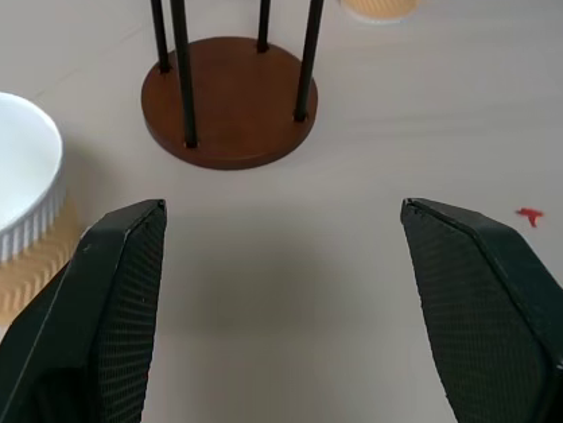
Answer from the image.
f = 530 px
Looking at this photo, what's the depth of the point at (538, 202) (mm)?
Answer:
289 mm
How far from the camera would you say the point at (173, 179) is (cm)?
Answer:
28.9 cm
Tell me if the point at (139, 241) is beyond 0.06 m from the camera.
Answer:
Yes
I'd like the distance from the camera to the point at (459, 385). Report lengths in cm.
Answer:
8.5 cm
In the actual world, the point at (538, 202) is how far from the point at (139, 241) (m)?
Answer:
0.260 m
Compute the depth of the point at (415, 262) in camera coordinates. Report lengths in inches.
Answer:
4.2 in
